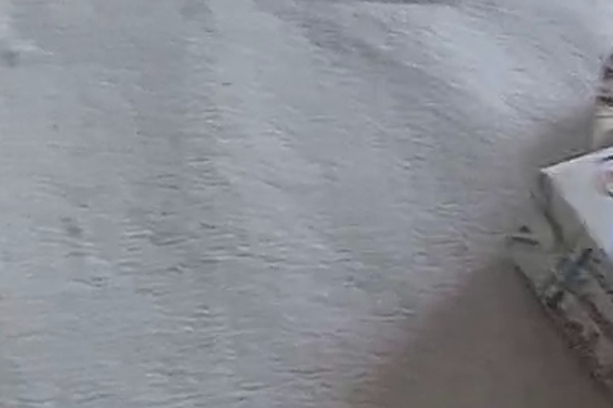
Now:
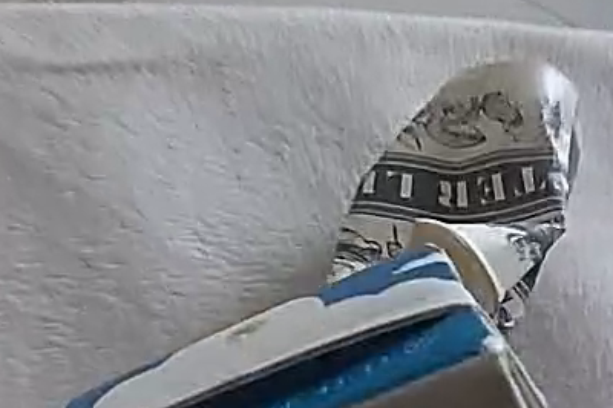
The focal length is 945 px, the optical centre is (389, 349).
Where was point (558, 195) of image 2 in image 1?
out of view
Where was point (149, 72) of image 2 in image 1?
[446, 5]
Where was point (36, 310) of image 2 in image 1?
[402, 137]
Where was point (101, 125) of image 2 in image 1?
[422, 33]
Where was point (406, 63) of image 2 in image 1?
out of view
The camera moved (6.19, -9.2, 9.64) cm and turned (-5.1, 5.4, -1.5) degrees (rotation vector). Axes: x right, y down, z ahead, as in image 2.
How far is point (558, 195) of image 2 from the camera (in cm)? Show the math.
Same point in image 1: out of view, so can't triangulate
Depth ~ 21.7 cm
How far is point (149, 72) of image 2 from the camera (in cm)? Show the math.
Same point in image 1: (446, 5)
Lens distortion: too large to triangulate
Depth ~ 25.5 cm
